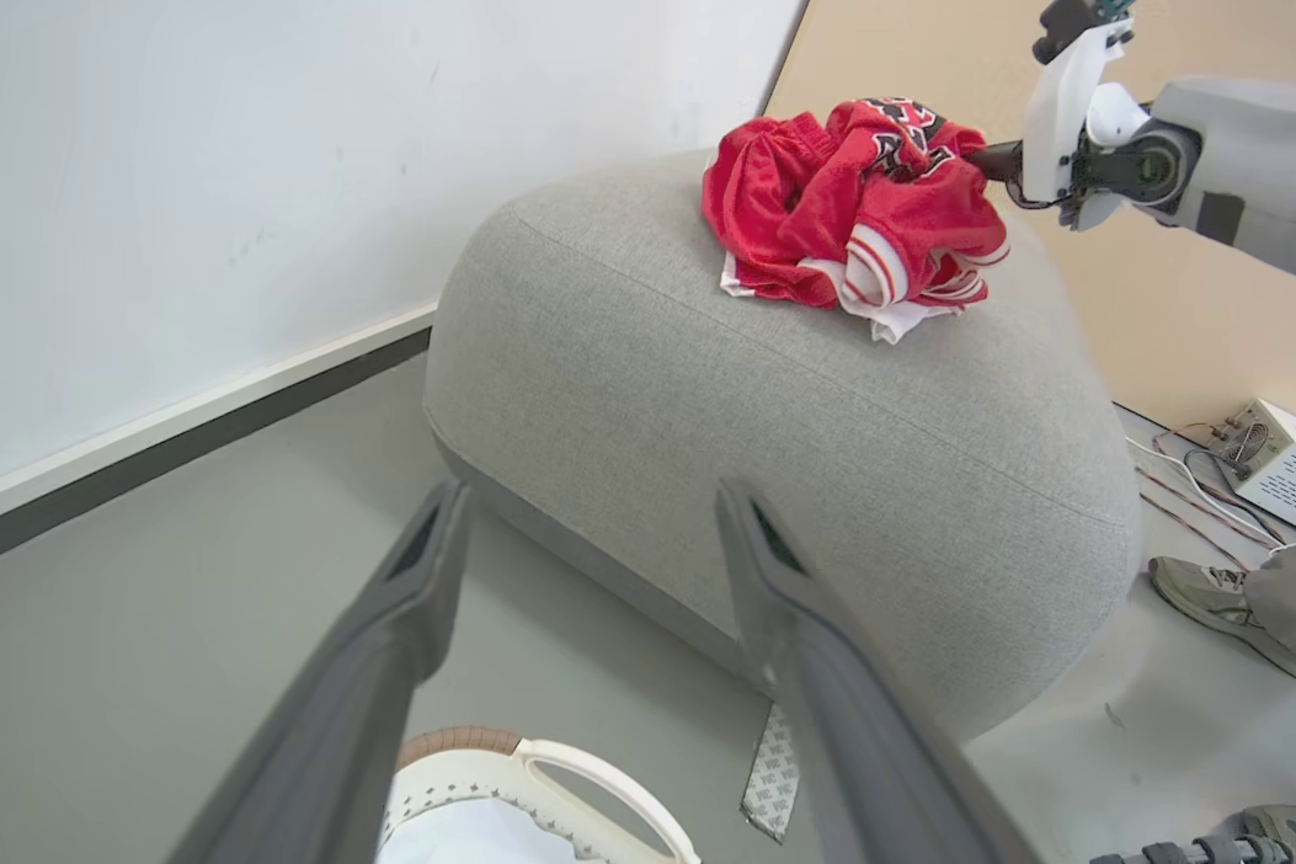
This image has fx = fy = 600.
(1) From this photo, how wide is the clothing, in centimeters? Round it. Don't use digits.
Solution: seventeen centimetres
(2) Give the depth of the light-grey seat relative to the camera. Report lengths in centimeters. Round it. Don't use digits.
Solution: forty-one centimetres
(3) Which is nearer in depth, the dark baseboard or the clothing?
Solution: the clothing
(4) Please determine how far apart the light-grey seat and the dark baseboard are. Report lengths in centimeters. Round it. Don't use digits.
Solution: fifty-eight centimetres
